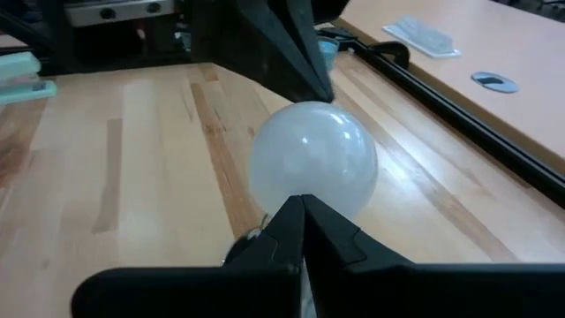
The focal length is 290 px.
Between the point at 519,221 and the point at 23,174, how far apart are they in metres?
0.49

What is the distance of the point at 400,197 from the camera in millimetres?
295

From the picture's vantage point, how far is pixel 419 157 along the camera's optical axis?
344 mm

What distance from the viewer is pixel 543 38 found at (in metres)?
0.73

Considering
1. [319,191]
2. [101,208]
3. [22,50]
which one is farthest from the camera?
[22,50]

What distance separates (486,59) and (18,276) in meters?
0.79

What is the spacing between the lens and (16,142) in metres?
0.31

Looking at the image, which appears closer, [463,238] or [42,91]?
[463,238]

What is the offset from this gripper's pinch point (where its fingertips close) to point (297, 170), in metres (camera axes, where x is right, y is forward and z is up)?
(-0.002, 0.015, 0.013)

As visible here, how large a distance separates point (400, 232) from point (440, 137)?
182 mm

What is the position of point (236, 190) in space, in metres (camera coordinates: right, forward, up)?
(-0.042, 0.285, -0.033)

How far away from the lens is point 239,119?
37.4 centimetres

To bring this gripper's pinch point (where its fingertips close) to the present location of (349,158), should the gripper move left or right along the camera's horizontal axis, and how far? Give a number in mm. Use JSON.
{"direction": "right", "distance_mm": 20}

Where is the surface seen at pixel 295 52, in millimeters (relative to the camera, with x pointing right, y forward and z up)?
(8, 137, 50)

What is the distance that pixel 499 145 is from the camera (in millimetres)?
352

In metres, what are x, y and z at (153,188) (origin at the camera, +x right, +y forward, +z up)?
(-0.122, 0.278, -0.031)

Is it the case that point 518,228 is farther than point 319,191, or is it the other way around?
point 518,228

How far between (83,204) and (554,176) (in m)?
0.49

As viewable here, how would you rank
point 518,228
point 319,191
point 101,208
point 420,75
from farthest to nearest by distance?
point 420,75, point 518,228, point 101,208, point 319,191

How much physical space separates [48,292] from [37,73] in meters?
0.35

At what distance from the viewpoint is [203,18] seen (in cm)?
13.9

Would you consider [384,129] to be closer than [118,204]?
No

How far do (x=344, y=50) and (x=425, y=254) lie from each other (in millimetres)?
440

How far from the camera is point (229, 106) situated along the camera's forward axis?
396 mm

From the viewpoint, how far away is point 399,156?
34.3 cm

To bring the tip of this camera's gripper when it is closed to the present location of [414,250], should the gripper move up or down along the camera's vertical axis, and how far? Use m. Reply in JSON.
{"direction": "down", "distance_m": 0.064}

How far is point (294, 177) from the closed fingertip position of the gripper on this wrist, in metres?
0.02
